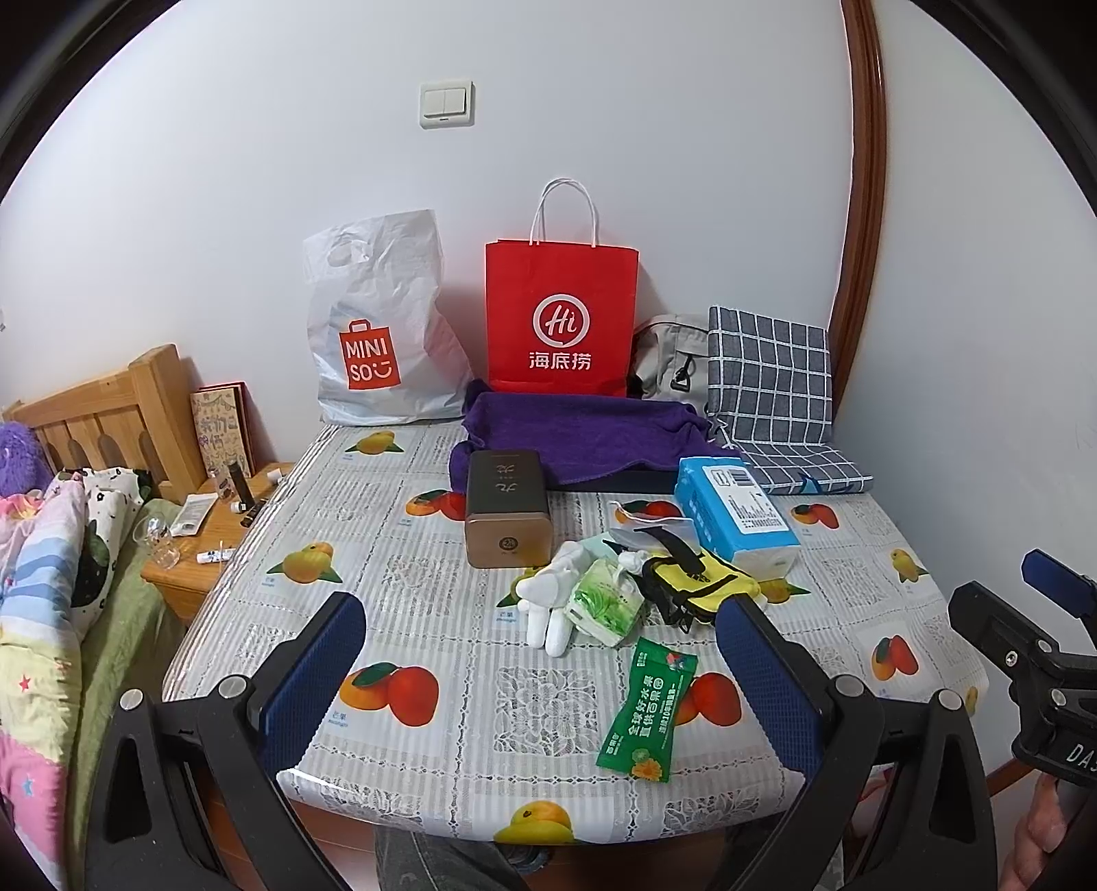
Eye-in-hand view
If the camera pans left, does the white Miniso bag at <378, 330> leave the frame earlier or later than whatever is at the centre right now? later
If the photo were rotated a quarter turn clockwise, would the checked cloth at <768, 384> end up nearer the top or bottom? bottom
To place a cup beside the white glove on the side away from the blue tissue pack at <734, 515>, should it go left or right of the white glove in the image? left
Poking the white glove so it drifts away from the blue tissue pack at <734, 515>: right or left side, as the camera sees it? right
